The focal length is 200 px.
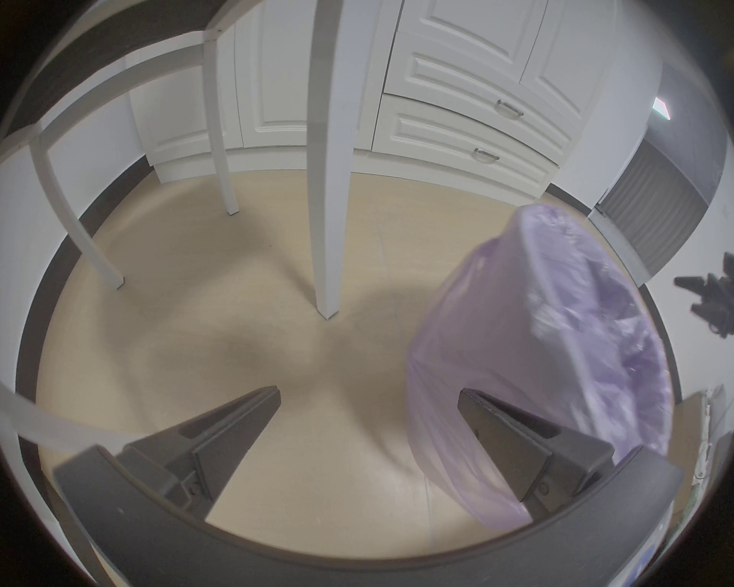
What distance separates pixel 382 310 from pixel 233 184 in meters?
0.591

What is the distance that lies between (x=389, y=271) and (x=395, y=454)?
0.302 m

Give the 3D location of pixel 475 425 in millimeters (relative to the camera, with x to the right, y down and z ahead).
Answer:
(49, 59, 72)

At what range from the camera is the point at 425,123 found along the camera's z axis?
0.464 meters

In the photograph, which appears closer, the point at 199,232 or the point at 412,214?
the point at 199,232

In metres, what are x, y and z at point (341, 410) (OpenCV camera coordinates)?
(-0.032, 0.151, 0.235)

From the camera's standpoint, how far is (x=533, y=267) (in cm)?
7.5

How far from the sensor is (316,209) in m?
0.155

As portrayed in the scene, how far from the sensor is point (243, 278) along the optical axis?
32.0 cm

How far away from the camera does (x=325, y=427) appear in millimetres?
220

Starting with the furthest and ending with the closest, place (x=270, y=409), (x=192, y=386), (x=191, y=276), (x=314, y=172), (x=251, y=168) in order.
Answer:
(x=251, y=168) > (x=191, y=276) > (x=192, y=386) > (x=314, y=172) > (x=270, y=409)

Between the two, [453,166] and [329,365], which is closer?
[329,365]

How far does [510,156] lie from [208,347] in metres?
1.009

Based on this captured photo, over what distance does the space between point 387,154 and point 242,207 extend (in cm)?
46.7

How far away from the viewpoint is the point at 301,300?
316mm

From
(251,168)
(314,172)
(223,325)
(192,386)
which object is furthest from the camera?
(251,168)

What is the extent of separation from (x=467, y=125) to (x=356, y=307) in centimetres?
65.7

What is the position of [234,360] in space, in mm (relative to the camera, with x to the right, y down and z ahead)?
(-188, 95, 244)

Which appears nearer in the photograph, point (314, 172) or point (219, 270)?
point (314, 172)

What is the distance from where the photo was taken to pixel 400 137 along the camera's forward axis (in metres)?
0.507

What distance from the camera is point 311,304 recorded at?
316 millimetres

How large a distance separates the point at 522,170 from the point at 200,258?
106.8 centimetres

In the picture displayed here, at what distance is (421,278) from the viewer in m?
0.385
